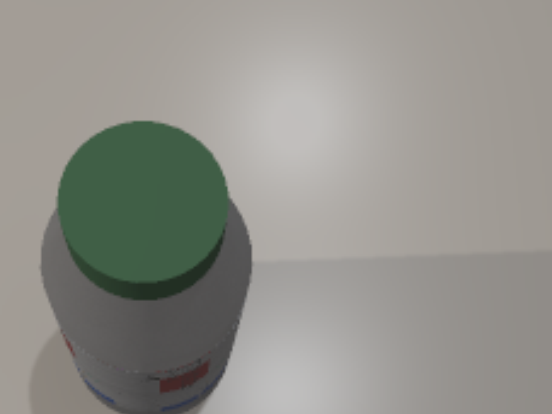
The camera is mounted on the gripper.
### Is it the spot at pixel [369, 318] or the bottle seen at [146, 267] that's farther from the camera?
The spot at pixel [369, 318], by depth.

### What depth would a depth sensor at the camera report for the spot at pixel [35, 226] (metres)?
Depth: 0.324 meters.

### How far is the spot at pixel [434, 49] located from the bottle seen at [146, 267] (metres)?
My estimate is 0.181 meters.

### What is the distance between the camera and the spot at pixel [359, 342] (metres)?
0.322 meters, roughly.

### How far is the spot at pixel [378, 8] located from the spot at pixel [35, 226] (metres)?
Approximately 0.124 meters.

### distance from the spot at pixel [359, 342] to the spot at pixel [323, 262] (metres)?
~0.025 meters

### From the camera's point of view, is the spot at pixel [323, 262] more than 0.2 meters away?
Yep

